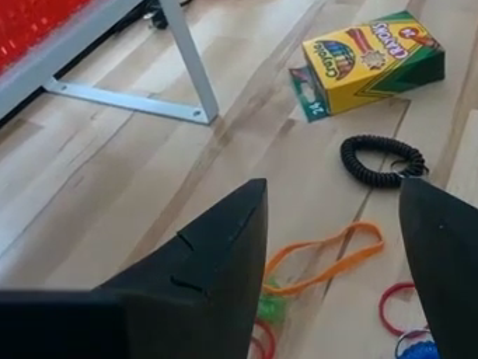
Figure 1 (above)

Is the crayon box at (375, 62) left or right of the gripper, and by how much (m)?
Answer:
Right 0.050 m
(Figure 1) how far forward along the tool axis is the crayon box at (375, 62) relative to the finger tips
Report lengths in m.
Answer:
0.246 m
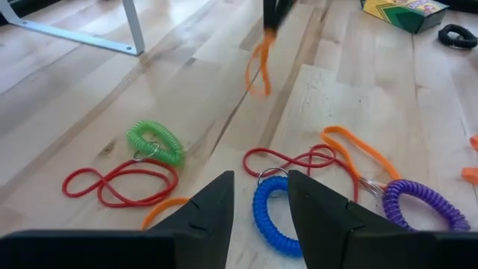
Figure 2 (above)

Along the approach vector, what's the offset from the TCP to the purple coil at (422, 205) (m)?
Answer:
0.056 m
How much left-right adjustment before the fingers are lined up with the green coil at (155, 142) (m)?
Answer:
Left 0.085 m
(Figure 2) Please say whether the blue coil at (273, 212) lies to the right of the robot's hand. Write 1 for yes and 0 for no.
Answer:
1
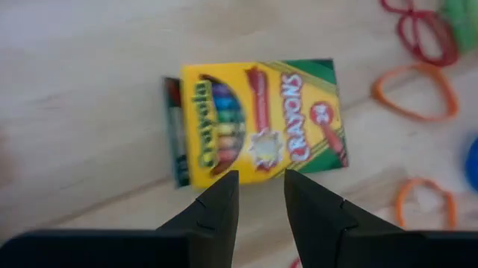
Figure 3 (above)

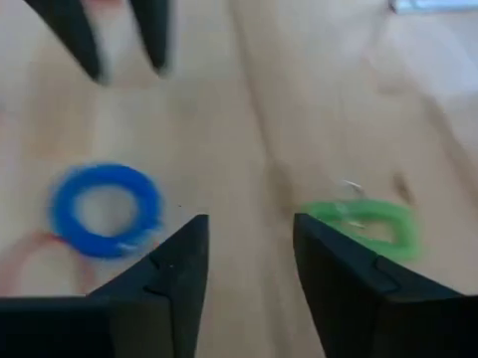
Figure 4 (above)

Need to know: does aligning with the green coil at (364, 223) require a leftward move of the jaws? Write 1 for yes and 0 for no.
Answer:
0
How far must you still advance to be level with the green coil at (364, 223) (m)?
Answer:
0.051 m
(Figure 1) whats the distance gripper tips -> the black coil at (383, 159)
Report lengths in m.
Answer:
0.209 m
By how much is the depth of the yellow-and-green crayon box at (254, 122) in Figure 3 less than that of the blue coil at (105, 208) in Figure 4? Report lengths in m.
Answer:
0.023 m
